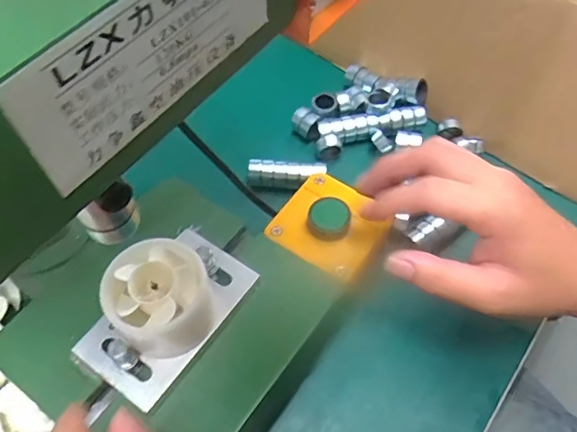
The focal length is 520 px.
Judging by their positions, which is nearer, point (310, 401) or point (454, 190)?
point (454, 190)

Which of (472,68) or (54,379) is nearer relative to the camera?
(54,379)

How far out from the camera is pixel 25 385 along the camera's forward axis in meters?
0.296

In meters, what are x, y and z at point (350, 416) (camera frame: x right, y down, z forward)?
(0.041, 0.132, 0.341)

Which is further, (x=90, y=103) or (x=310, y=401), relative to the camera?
(x=310, y=401)

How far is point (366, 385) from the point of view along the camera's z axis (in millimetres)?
351

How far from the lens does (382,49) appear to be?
0.460m

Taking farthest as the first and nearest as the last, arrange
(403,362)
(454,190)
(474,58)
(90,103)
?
(474,58) > (403,362) > (454,190) > (90,103)

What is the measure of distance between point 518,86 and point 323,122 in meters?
0.161

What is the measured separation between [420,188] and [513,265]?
64 mm

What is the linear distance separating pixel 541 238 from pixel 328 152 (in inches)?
8.36

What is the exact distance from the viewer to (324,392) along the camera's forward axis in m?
0.348

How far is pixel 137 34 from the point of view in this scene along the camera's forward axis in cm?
10.2

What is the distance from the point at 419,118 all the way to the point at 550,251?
21.2cm

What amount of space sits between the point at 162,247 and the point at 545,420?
1.357ft

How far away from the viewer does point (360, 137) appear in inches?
17.74

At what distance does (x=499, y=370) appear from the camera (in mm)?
344

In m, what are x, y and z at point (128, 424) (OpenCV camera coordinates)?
(-0.071, 0.092, 0.229)

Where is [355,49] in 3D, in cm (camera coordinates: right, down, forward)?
(6.2, -15.3, 47.6)

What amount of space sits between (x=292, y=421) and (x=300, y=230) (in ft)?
0.406

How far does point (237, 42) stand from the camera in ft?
0.430

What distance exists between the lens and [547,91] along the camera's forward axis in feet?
1.348

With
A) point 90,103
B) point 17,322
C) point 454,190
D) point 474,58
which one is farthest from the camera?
point 474,58
